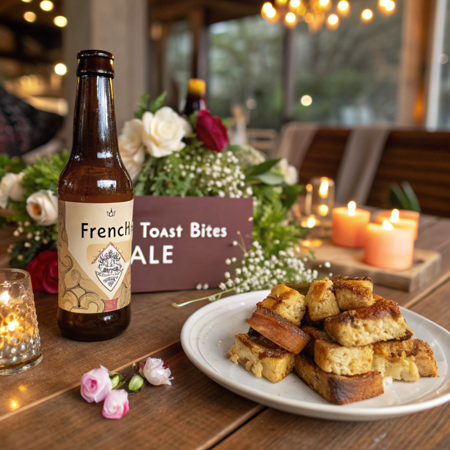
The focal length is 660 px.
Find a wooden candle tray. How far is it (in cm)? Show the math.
Location: (379, 274)
Edges: (316, 258), (438, 273)
Span in pixels = √((438 − 316)² + (273 − 258)²) = 123 px
True span ≈ 14.0 cm
Distance from the camera = focal length × true span / span in pixels = 660 × 14.0 / 123 = 75.1 cm
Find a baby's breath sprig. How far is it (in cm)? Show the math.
Location: (262, 272)
Edges: (173, 304), (306, 259)
Span in pixels = √((306 − 173)² + (304 − 259)²) = 140 px
True span ≈ 14.6 cm
Distance from the camera = focal length × true span / span in pixels = 660 × 14.6 / 140 = 68.8 cm
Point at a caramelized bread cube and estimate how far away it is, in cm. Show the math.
Location: (338, 382)
Edges: (295, 371), (382, 393)
Span in pixels = √((382 − 295)² + (393 − 371)²) = 90 px
True span ≈ 6.5 cm
Distance from the camera = focal length × true span / span in pixels = 660 × 6.5 / 90 = 47.7 cm
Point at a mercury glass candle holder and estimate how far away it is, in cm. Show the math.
Location: (320, 205)
Edges: (319, 176), (320, 237)
Span in pixels = √((320 − 319)² + (237 − 176)²) = 61 px
True span ≈ 8.6 cm
Distance from the camera = focal length × true span / span in pixels = 660 × 8.6 / 61 = 93.0 cm
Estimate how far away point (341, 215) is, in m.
0.823
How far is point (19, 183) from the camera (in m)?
0.692
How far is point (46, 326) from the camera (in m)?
0.582
